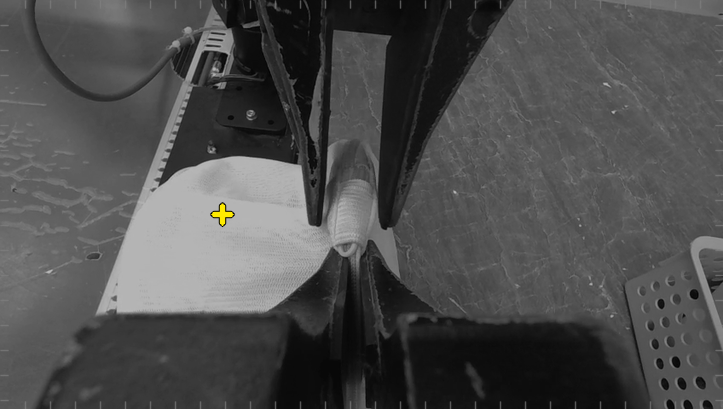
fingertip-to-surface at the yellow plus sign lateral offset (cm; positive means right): -6.3
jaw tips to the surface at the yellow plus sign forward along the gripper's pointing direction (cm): 2.4
